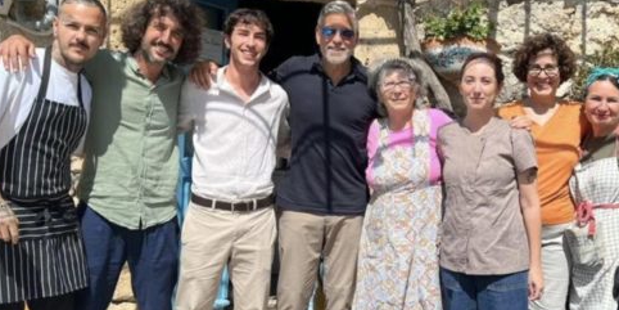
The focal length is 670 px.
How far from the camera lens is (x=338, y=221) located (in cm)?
314

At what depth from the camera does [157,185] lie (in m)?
2.88

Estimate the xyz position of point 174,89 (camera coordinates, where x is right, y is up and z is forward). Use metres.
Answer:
(-0.60, 0.29, 2.99)

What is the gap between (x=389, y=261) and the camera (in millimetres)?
2971

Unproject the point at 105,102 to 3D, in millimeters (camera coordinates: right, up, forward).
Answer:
(-854, 221, 2846)

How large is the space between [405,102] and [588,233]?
972mm

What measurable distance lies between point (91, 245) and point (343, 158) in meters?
1.17

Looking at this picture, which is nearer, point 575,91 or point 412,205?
point 412,205

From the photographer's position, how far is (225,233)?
3.00 metres

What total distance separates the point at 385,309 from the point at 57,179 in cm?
148

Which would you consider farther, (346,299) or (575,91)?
(575,91)

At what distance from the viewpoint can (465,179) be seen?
279cm

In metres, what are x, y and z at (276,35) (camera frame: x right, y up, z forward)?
(-0.33, 1.22, 6.92)

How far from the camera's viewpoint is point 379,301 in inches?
117

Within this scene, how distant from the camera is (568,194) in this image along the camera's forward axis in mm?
2987

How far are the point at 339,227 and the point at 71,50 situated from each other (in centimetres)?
140

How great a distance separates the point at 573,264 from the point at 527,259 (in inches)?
13.7

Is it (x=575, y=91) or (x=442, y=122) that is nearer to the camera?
(x=442, y=122)

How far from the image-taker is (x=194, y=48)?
10.0ft

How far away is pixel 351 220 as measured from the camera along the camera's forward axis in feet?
10.4

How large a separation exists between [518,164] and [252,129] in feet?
3.81
